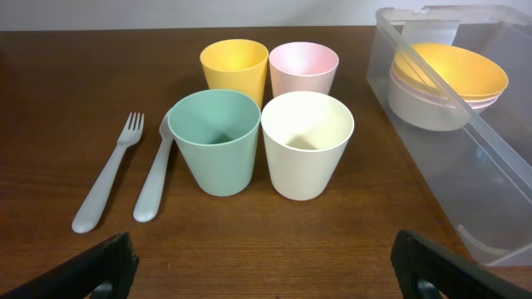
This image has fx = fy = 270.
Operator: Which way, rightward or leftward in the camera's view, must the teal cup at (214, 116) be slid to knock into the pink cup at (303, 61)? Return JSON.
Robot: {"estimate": "rightward"}
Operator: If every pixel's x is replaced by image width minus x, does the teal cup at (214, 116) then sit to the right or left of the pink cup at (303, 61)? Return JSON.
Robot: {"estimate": "right"}
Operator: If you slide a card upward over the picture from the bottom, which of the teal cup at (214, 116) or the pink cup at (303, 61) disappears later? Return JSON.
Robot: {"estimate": "the pink cup"}
